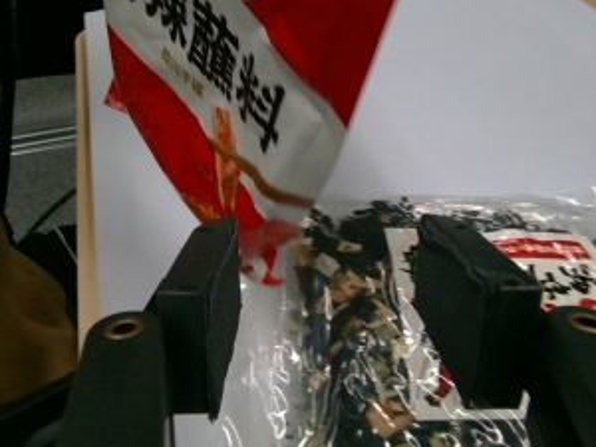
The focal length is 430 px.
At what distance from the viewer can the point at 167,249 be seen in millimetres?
262

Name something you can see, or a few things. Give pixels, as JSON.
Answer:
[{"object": "clear crinkled packet", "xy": [350, 376]}]

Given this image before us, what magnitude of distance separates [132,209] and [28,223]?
3.246ft

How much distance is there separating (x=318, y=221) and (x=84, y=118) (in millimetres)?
219

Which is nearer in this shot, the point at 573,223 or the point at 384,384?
the point at 384,384

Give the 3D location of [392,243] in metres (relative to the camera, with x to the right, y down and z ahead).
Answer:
(0.051, 0.011, 0.234)

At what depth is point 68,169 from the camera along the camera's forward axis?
1.191 metres

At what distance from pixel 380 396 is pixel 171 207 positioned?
6.80 inches

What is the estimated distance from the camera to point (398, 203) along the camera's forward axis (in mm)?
262

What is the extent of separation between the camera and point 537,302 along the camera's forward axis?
7.0 cm

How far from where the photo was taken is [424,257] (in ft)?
0.311

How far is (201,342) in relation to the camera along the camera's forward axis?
2.80 inches

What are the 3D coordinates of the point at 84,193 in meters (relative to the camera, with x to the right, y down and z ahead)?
(-0.148, -0.021, 0.297)

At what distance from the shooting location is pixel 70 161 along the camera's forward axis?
1207mm

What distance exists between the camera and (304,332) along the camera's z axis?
213 millimetres

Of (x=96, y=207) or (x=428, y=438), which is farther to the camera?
(x=96, y=207)

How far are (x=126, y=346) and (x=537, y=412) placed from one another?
2.58 inches

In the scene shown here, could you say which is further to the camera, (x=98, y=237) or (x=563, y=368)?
(x=98, y=237)
